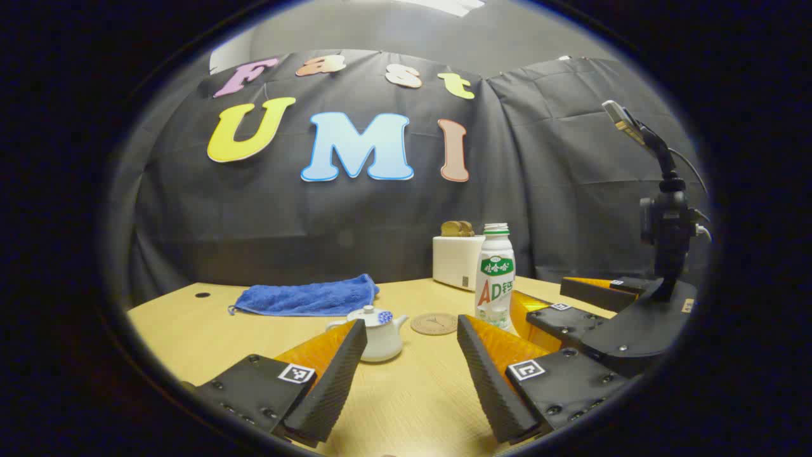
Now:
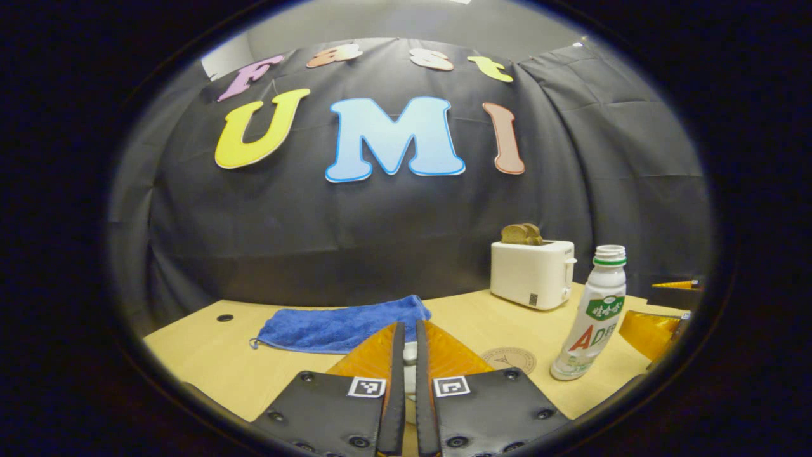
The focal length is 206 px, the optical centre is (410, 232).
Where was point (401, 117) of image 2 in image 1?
[366, 131]
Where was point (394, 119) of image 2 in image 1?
[360, 132]
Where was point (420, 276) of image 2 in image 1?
[373, 263]
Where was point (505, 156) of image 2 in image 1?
[451, 166]
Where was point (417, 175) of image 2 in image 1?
[373, 179]
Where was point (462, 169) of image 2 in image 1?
[410, 175]
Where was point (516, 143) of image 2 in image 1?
[463, 155]
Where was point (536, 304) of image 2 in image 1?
[468, 286]
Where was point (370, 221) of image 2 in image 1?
[333, 214]
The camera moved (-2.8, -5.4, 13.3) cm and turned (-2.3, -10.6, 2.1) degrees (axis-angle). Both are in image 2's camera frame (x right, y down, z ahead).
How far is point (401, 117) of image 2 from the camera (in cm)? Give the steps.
Match in image 1: (366, 131)
Lens distortion: too large to triangulate
Estimated depth ~ 57.3 cm
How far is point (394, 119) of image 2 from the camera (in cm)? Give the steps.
Match in image 1: (360, 132)
Lens distortion: too large to triangulate
Estimated depth ~ 57.3 cm
